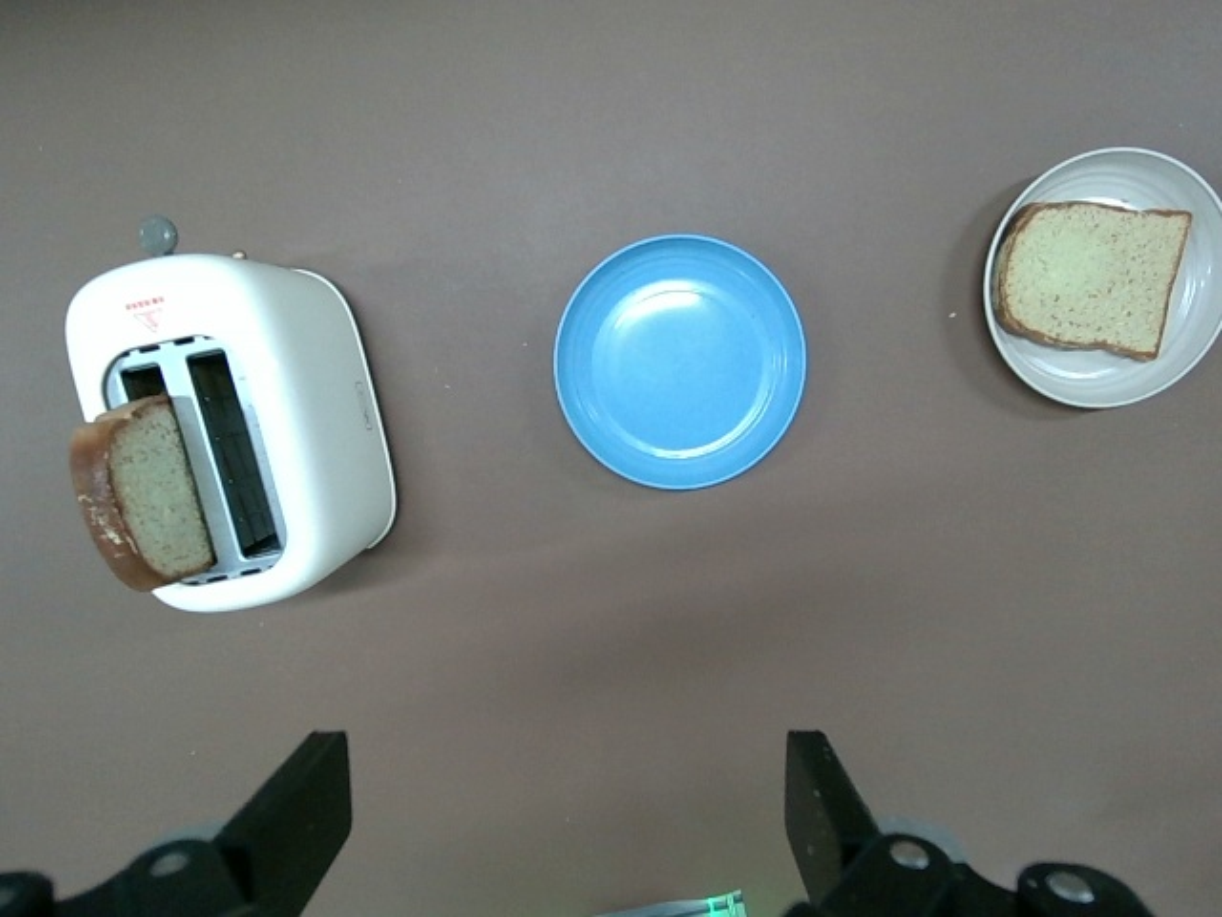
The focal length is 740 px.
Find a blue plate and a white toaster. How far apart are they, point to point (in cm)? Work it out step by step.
Blue plate: pixel (678, 362), depth ≈ 60.1 cm
White toaster: pixel (317, 421), depth ≈ 47.9 cm
Gap in the image plane ≈ 25.0 cm
Depth gap = 60.1 - 47.9 = 12.2 cm
Total distance = √(gap in the image plane² + depth gap²) = √(25.0² + 12.2²) = 27.8 cm
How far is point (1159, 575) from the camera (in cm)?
63.5
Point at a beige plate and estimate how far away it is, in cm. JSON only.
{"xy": [1072, 379], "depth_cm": 59.9}
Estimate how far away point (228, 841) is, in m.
0.114
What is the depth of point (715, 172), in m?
0.584
